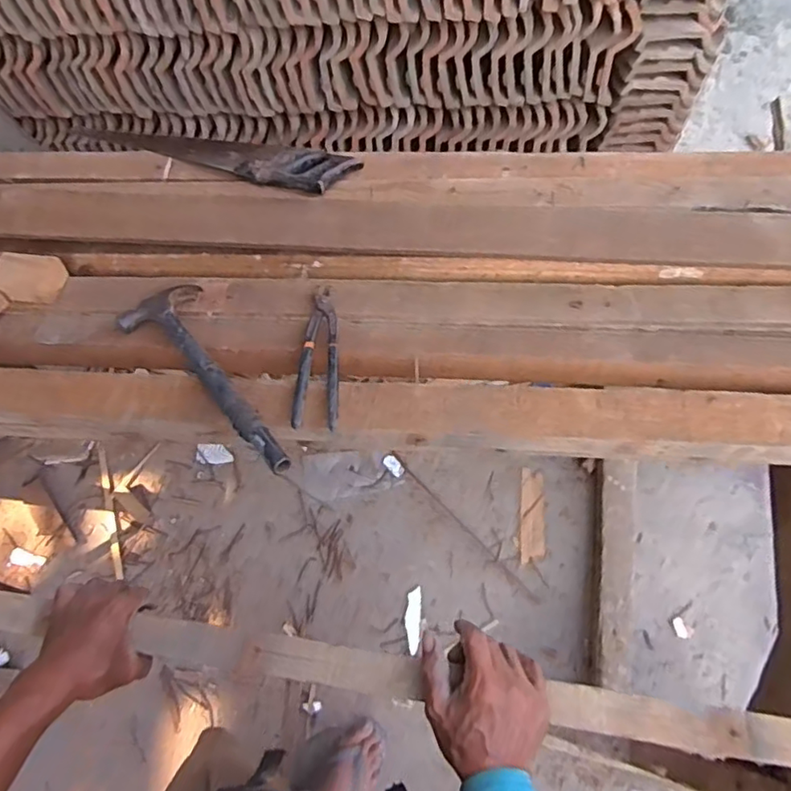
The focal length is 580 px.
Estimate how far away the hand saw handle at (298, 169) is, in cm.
79.5
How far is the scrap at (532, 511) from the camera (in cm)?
139.5
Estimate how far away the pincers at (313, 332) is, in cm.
68.4
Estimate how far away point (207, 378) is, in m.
0.649
